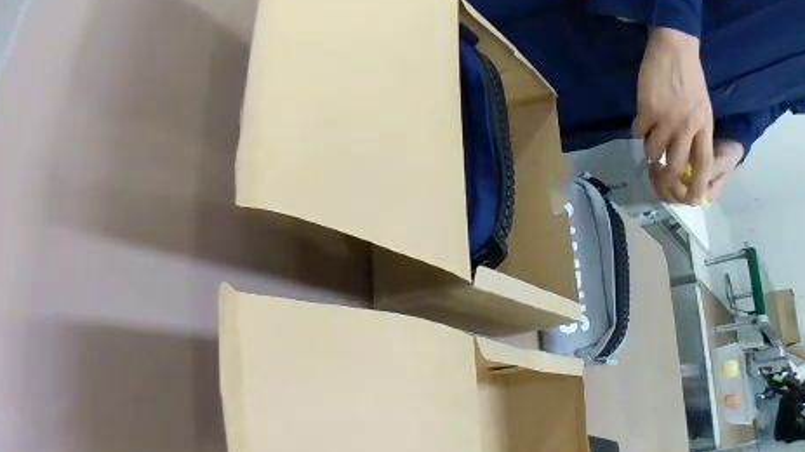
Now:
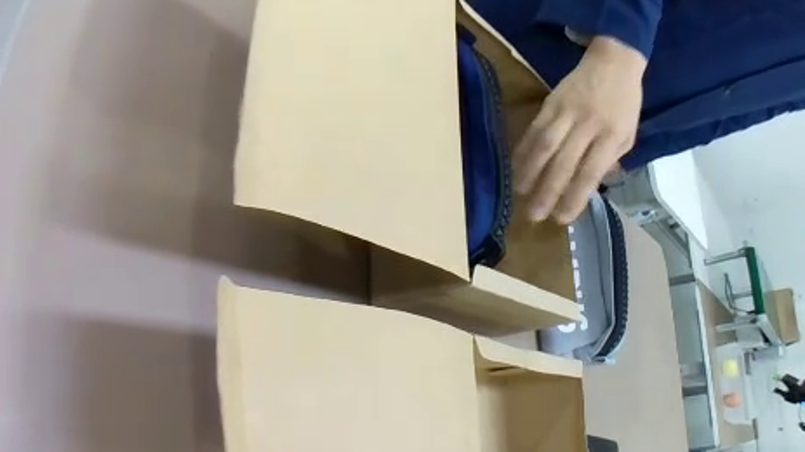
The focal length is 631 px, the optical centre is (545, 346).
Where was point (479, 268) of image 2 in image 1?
[480, 269]
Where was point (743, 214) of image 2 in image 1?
[744, 214]
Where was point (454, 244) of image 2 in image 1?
[456, 245]
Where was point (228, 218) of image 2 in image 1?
[230, 219]
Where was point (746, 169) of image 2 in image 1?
[748, 169]
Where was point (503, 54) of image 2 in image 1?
[505, 54]
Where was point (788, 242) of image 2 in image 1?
[789, 242]
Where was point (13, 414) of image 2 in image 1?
[14, 416]
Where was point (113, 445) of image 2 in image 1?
[115, 447]
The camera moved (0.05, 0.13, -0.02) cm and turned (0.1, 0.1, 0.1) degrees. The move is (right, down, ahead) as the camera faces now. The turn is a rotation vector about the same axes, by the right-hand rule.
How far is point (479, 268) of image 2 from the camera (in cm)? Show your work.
Match in image 1: (480, 269)
Lens distortion: small
Without the rotation = (480, 269) rotated by (-0.1, -0.1, -0.1) degrees = (479, 270)
Parallax in y = 270 - 268 = 2 px, too small to triangulate
Depth ≈ 41.6 cm
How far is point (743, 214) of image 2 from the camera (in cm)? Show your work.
Match in image 1: (744, 214)
Lens distortion: too large to triangulate
Depth ≈ 362.5 cm
